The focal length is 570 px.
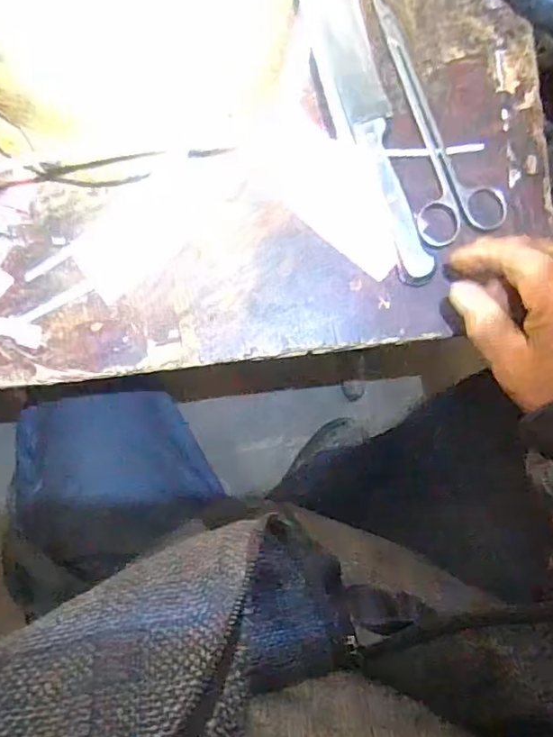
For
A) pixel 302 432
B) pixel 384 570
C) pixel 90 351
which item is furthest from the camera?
pixel 302 432

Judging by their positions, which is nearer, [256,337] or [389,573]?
[389,573]

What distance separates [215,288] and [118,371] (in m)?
0.092

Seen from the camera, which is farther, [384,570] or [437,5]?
[437,5]

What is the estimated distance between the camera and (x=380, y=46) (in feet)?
1.442

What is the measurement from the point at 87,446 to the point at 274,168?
0.316 meters

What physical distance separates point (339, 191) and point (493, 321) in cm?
15.8

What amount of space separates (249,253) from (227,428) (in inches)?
25.06

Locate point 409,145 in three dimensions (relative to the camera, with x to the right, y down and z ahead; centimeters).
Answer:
(9.2, -15.2, 42.3)

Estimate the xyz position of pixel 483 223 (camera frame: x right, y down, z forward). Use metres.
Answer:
(0.144, -0.099, 0.420)

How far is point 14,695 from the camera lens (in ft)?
0.484

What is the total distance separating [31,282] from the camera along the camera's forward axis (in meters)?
0.417

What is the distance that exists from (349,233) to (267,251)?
0.060 m

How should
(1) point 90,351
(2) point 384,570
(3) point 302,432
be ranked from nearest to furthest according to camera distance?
(2) point 384,570 → (1) point 90,351 → (3) point 302,432

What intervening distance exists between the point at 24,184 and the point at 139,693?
1.244 ft

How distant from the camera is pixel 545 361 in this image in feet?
1.000

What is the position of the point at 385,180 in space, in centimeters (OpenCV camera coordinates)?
(7.5, -12.8, 42.0)

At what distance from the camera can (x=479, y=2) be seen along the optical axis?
452 millimetres

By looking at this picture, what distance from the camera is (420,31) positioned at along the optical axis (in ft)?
1.470

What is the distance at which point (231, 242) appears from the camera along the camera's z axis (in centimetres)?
42.8

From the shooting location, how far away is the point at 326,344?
0.423 metres

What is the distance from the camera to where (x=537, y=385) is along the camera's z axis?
0.309 metres

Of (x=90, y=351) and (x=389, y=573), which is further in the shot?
(x=90, y=351)
